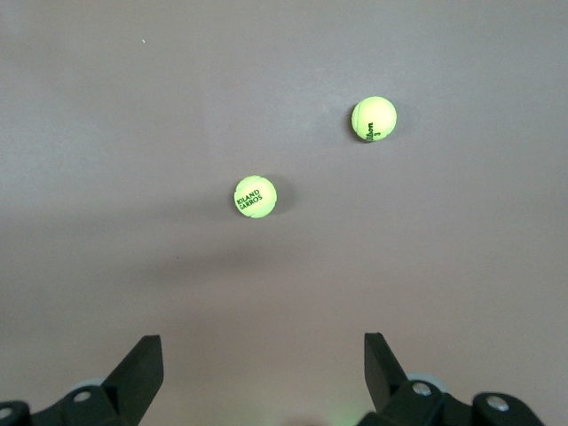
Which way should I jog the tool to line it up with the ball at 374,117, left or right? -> right
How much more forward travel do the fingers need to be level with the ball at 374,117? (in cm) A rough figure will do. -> approximately 37 cm
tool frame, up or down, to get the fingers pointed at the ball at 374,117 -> up
